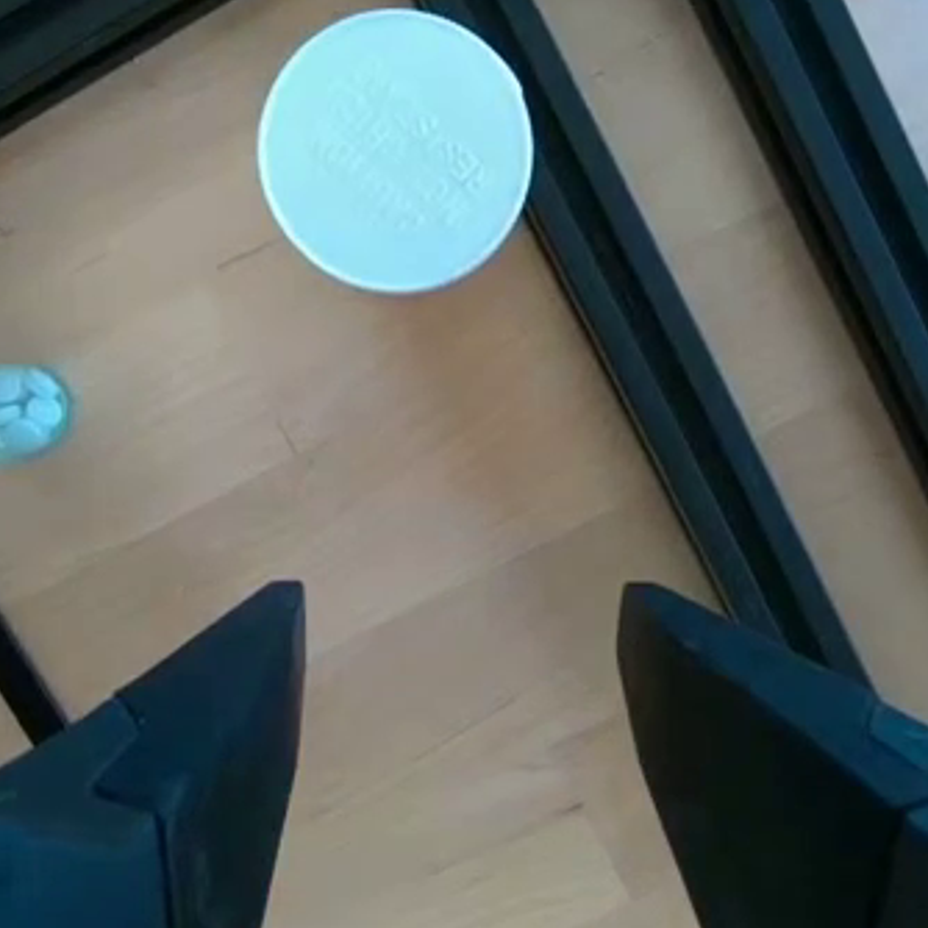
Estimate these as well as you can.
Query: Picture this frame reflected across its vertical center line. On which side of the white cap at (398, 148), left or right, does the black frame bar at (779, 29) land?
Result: Left.
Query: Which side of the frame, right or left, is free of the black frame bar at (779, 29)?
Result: Left.
